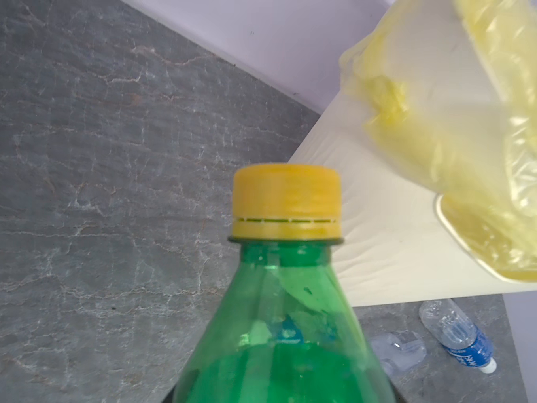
### is the yellow cap at (286,198) too wide for a gripper opening of 3 cm? Format: JSON
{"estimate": false}

### Vertical direction only, in the image: which way is the yellow cap at (286,198) from the white cap at (489,367), up or down? Format: JSON
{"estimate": "up"}

### In the picture, is the yellow cap at (286,198) further left or further right than the blue-labelled bottle at (460,337)? Format: JSON
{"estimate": "left"}

### Could you work out how the blue-labelled bottle at (460,337) must move to reach the white cap at (489,367), in terms of the camera's left/right, up/down and forward/back? Give it in cm. Use signs: + is right and down and forward. Format: JSON
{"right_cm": 7.1, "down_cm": 6.0, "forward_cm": 2.6}

### Depth from the camera, the blue-labelled bottle at (460,337) as reference: is the yellow cap at (286,198) closer or farther? Format: JSON
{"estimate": "closer"}

